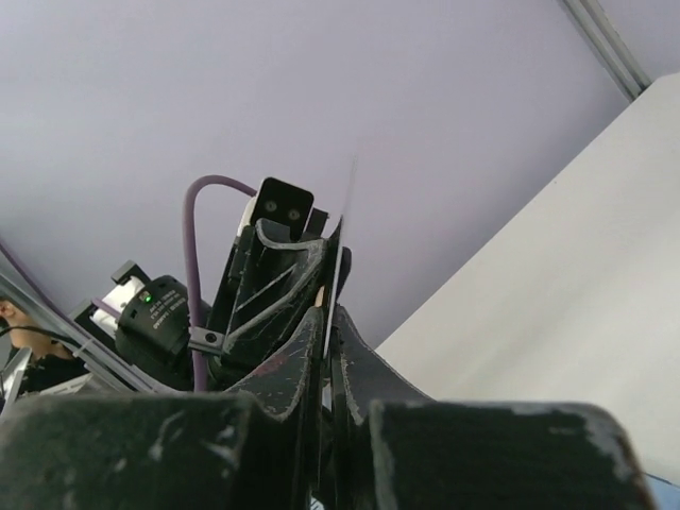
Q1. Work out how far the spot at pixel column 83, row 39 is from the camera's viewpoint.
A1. ~643 mm

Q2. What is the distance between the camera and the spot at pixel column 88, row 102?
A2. ~663 mm

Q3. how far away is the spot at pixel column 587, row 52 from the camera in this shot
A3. ~737 mm

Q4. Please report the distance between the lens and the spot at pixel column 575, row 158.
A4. ~709 mm

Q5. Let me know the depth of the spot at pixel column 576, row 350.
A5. ~412 mm

